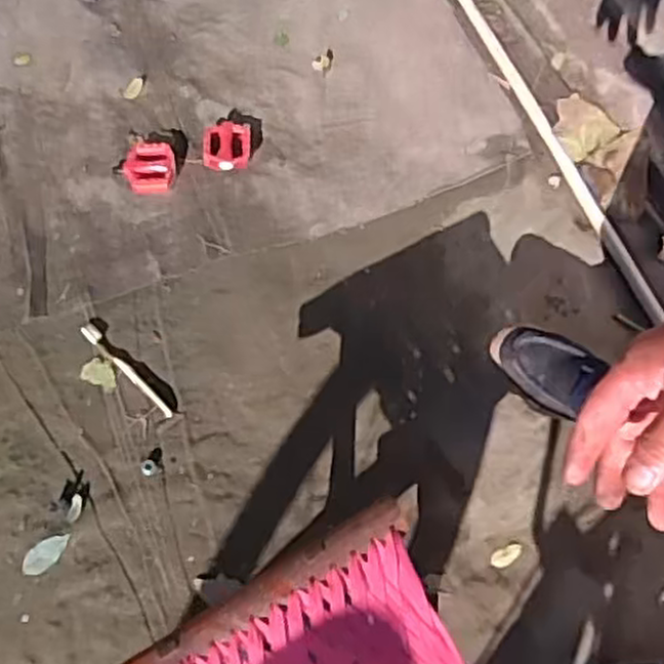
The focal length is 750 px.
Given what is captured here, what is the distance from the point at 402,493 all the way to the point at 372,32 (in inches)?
32.86

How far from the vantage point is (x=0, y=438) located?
3.283 ft

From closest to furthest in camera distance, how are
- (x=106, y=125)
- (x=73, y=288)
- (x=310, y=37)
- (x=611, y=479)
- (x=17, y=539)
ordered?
(x=611, y=479) → (x=17, y=539) → (x=73, y=288) → (x=106, y=125) → (x=310, y=37)

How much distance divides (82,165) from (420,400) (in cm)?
64.1

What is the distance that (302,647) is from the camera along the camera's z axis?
68.1 centimetres

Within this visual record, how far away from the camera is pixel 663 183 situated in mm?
1147

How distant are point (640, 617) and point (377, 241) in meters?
0.600

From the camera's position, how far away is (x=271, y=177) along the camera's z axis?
45.97 inches

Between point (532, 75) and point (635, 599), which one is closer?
point (635, 599)

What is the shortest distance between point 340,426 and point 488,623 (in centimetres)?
29.8

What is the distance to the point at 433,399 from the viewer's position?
1059mm

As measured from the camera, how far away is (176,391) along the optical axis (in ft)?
3.440

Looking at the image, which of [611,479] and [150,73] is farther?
[150,73]

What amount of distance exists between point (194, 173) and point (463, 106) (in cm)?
48.1

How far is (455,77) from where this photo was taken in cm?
128.6

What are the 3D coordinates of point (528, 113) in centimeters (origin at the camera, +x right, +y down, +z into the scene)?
(32.1, -35.9, 121.3)

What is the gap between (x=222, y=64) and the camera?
122.6cm

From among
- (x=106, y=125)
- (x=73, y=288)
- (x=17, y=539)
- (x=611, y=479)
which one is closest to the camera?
(x=611, y=479)

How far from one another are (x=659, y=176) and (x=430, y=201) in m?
0.347

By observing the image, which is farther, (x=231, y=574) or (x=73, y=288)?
(x=73, y=288)

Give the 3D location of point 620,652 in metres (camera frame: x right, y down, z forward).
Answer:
(0.348, 0.383, 0.968)

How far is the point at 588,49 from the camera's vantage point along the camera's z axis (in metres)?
1.232

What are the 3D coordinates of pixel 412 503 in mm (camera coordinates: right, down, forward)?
(104, 221, 1011)
